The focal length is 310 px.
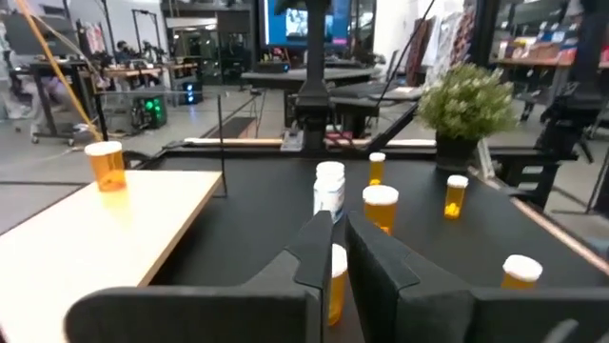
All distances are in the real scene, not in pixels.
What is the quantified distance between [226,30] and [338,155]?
4492 millimetres

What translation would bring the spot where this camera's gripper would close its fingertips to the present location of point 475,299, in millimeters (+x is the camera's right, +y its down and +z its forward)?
(9, -5, -75)

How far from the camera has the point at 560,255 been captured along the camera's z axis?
1.283 ft

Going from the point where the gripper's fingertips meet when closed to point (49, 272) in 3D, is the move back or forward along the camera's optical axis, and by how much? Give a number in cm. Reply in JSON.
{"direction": "forward", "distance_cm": 17.9}

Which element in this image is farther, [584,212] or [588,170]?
[588,170]

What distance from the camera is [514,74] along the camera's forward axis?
4506 millimetres

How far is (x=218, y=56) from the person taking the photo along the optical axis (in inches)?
182.03

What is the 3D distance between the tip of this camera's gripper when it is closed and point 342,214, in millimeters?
381

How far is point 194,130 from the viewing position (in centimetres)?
444.9

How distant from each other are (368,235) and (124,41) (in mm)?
5533

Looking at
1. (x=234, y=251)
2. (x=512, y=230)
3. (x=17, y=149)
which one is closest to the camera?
(x=234, y=251)

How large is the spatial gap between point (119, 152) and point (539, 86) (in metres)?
5.519

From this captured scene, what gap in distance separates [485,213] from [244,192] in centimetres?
41.1

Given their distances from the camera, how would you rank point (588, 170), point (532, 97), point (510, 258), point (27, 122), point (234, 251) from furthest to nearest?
point (532, 97)
point (27, 122)
point (588, 170)
point (234, 251)
point (510, 258)

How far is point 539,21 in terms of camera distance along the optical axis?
3.939 metres

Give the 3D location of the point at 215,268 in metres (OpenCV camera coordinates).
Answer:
(-0.110, 0.112, 0.368)

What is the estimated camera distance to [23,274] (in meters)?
0.284

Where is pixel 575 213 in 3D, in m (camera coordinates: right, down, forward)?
(1.946, 0.284, 2.215)

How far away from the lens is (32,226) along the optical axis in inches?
14.29

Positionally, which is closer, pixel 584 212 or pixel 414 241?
pixel 414 241

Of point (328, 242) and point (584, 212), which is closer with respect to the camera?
point (328, 242)

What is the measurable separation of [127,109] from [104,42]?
1.080 metres

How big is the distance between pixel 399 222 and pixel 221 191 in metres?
0.316

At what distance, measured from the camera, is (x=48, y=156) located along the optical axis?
11.396 ft

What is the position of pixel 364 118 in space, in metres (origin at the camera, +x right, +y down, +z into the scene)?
(0.244, -0.237, 1.306)

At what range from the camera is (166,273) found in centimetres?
35.7

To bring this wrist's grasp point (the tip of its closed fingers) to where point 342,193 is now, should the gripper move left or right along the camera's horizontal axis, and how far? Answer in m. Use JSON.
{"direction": "right", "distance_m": 0.042}
